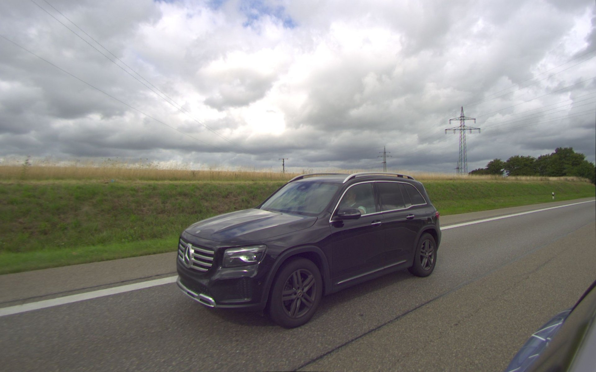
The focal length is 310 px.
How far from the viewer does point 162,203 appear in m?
10.3

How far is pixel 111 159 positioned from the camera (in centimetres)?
1457

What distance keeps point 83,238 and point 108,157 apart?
822 centimetres

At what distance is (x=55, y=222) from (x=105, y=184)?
2.19 metres

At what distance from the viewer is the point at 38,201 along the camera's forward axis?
831cm

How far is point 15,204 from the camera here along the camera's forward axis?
7.98m

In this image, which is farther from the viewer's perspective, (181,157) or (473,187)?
(473,187)

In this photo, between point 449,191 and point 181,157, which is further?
point 449,191

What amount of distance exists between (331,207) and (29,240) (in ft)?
23.5

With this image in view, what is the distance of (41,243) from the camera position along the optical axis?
727 cm

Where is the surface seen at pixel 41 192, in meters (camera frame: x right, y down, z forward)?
(-7.08, 0.26, 8.65)

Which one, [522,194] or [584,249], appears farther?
[522,194]

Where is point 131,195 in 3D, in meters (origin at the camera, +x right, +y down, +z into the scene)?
(-5.24, 0.41, 9.96)

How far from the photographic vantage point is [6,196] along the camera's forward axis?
8.04m

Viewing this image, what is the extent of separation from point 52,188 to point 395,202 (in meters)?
9.52

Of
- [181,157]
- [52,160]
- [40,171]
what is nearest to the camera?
[40,171]

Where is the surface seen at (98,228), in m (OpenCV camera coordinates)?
(-5.32, 1.22, 8.40)

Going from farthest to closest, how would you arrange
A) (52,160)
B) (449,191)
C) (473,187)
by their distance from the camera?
(473,187) > (449,191) > (52,160)

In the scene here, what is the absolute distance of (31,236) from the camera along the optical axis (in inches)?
292

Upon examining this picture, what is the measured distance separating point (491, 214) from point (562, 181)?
57.0 metres

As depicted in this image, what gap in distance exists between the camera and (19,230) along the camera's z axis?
745 centimetres

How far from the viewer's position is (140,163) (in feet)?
46.6

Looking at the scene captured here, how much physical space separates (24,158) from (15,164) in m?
1.29
